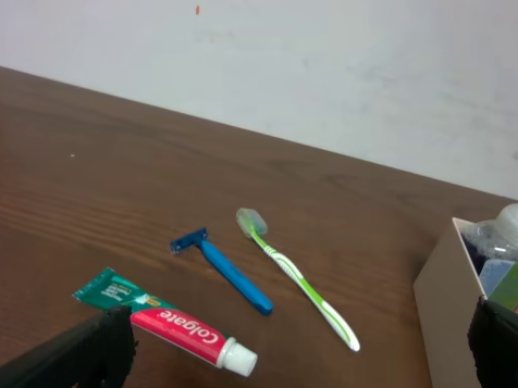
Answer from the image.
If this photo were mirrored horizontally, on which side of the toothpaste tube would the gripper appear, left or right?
left
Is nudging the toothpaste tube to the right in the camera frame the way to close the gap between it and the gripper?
yes
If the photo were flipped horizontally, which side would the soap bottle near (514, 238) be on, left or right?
left
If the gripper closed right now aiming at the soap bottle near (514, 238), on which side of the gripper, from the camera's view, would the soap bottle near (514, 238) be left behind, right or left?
right
